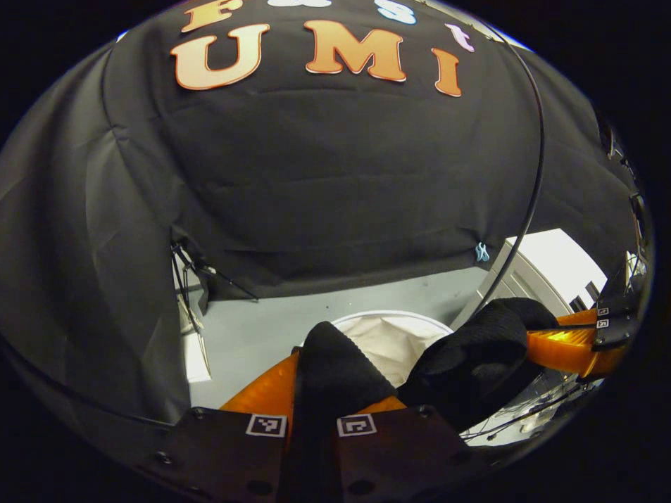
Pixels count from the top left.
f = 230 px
How far is the spot at pixel (346, 132) from me, looking through this camera?
Relative to the camera, the spot at pixel (346, 132) sits at a depth of 25.9 inches.

What is the distance between the camera and the spot at pixel (133, 235)?
The distance from the camera to the spot at pixel (133, 235) is 20.6 inches.

does the spot at pixel (249, 181) sit closer to the lens than the spot at pixel (498, 195) does
True or false?
true

What depth would a depth sensor at the camera report for the spot at pixel (331, 299)?
The range from the camera to the spot at pixel (331, 299) is 42.3 inches.

Judging by depth only, is the spot at pixel (390, 95) nearer to the viewer than the spot at pixel (321, 268)? True or false?
true

The spot at pixel (249, 181) is how far from the spot at pixel (133, 235)?
The direct distance between the spot at pixel (133, 235) and the spot at pixel (249, 181) works out to 18.3 inches.

